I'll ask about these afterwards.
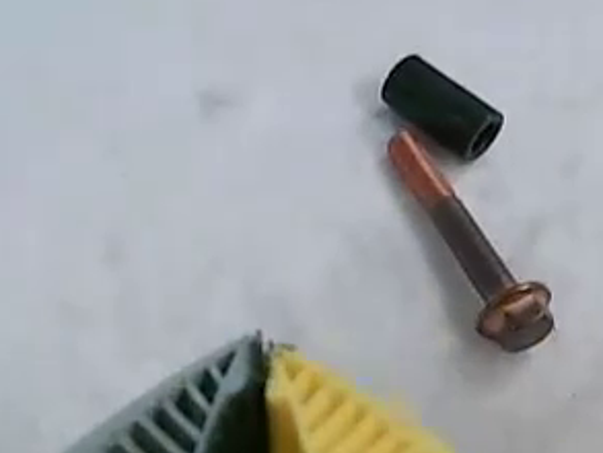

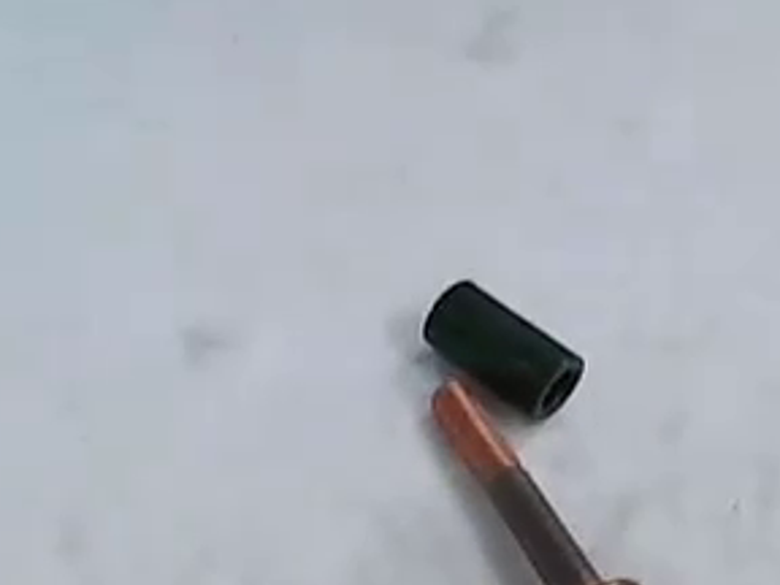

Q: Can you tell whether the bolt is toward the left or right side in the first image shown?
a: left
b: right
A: b
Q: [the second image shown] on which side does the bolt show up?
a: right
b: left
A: a
